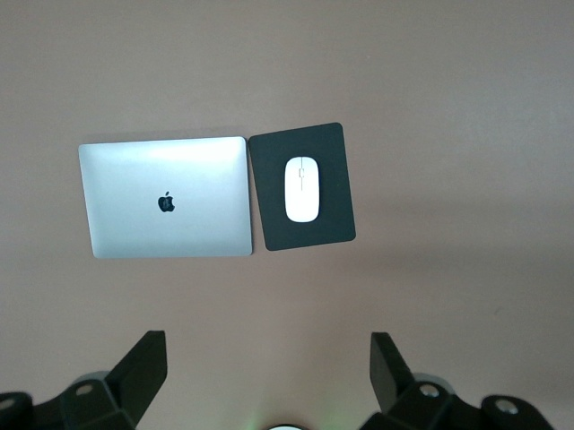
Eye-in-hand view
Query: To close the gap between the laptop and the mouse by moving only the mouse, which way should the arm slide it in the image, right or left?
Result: left
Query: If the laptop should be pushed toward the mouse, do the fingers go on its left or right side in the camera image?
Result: left
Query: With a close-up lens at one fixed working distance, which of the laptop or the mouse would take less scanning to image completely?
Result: the mouse
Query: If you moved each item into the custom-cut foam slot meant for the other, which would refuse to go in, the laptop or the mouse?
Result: the laptop
